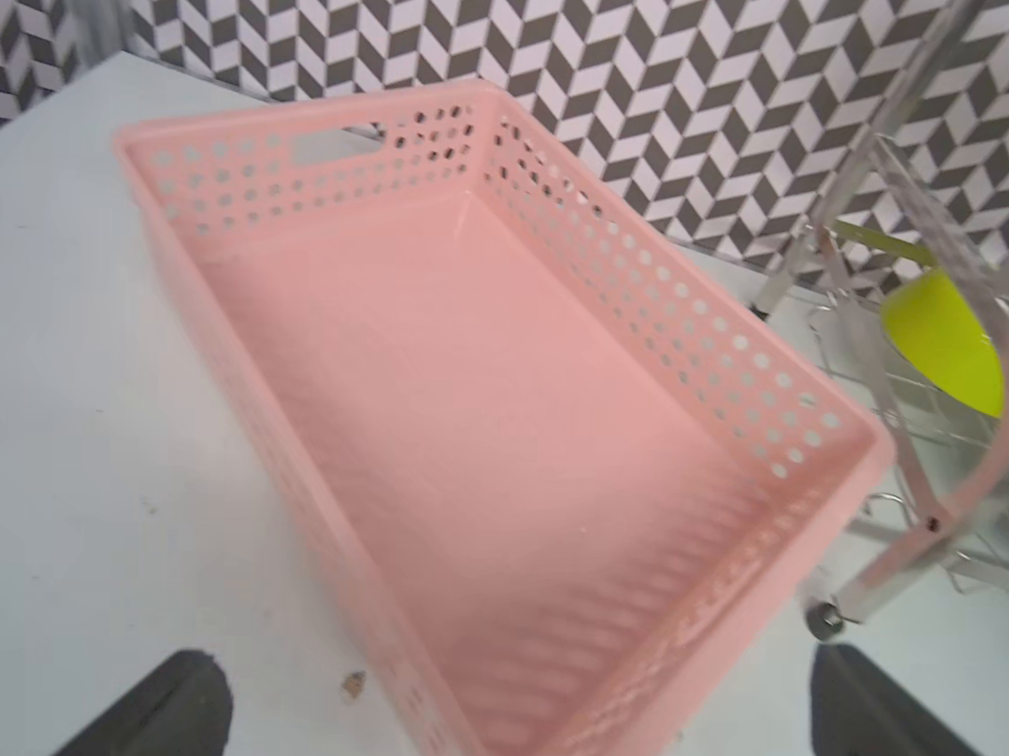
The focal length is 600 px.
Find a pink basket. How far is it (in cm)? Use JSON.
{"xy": [569, 470], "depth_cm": 33.2}
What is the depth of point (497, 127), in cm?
43.8
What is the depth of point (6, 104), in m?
0.479
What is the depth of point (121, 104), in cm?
46.4
